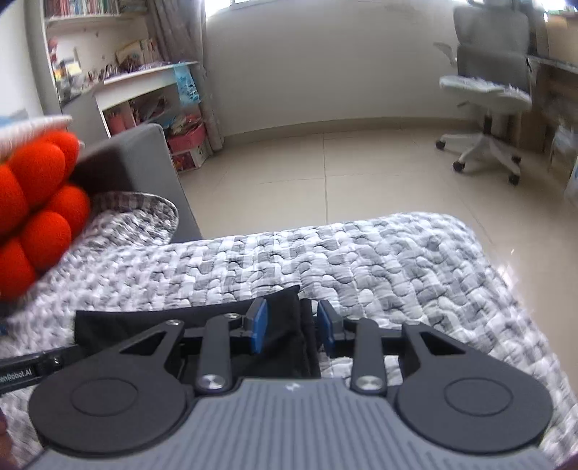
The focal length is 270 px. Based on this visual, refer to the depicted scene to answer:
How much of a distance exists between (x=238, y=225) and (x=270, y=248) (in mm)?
897

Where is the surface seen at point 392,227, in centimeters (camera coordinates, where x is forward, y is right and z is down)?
(30.7, 12.3, -1.4)

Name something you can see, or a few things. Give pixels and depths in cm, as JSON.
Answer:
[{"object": "grey office chair", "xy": [488, 90], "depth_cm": 86.0}, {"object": "garment", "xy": [193, 314], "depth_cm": 21.3}]

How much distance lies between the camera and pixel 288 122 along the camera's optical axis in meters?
1.951

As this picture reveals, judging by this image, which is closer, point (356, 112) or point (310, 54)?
point (310, 54)

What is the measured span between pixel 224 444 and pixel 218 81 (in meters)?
2.206

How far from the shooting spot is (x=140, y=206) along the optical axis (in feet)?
1.802

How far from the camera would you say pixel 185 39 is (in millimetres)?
1431

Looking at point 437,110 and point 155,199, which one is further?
point 437,110

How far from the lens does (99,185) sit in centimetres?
53.1

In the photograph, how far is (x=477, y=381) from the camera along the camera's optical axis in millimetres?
47

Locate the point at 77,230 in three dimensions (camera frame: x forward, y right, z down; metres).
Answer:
(0.449, -0.461, -0.019)

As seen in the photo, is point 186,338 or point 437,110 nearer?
point 186,338

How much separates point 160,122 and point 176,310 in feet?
6.166

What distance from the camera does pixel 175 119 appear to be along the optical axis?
5.545 ft

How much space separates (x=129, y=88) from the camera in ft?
3.285

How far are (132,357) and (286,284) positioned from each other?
20.3 centimetres

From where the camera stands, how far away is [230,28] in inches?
58.73
